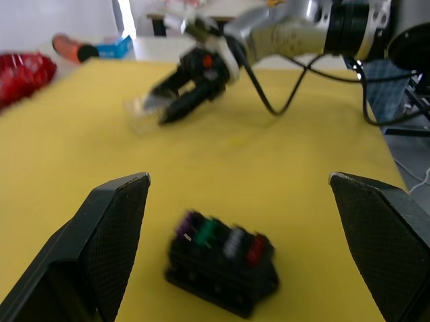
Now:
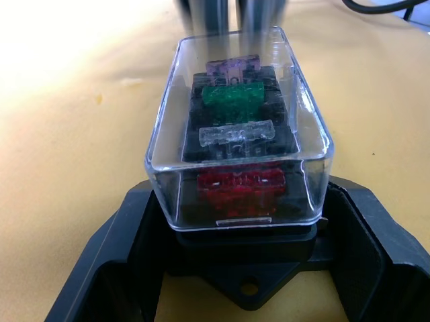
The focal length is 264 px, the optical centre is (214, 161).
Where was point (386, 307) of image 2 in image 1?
on the gripper
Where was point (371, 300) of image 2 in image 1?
on the gripper
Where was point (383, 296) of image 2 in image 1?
on the gripper
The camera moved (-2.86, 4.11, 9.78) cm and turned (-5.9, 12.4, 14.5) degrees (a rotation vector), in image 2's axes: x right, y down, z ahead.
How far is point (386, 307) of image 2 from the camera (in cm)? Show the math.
Same point in image 1: it moves with the camera, so can't triangulate
Estimated depth ~ 6.0 cm
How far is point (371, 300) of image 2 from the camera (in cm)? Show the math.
Same point in image 1: it moves with the camera, so can't triangulate
Estimated depth ~ 6.2 cm
